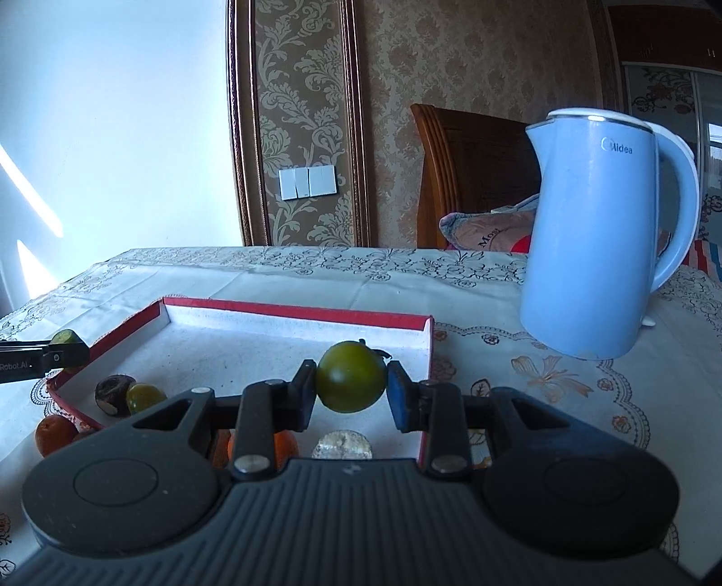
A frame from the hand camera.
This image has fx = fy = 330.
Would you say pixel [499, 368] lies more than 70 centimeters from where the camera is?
No.
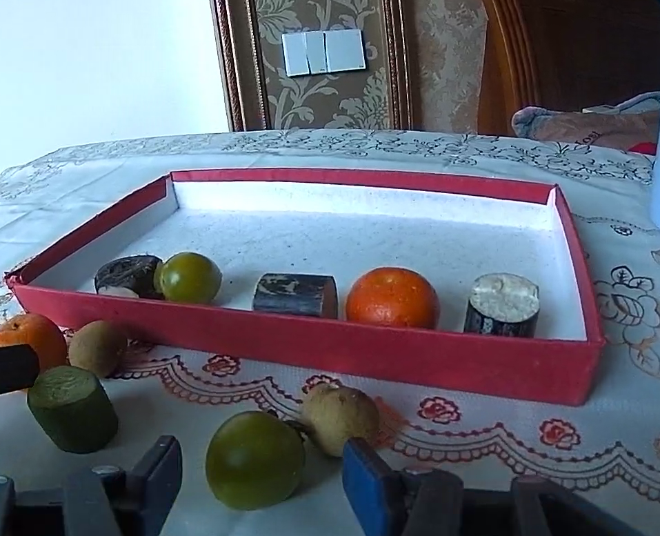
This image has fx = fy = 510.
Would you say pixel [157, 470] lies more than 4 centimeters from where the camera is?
Yes.
